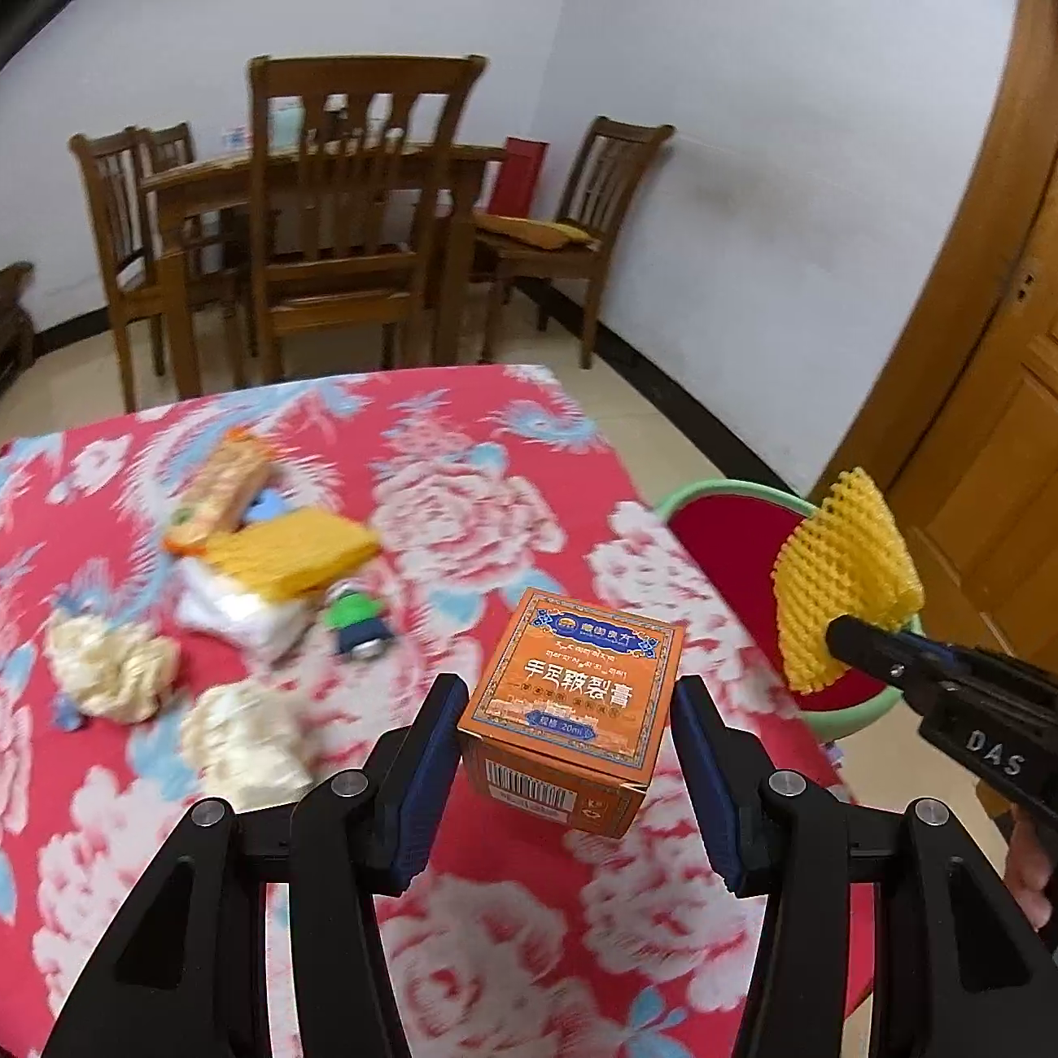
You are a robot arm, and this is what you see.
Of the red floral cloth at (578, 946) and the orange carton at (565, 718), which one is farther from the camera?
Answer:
the red floral cloth
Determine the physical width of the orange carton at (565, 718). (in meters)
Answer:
around 0.043 m
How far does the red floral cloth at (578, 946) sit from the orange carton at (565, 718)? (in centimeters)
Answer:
around 12.9 cm
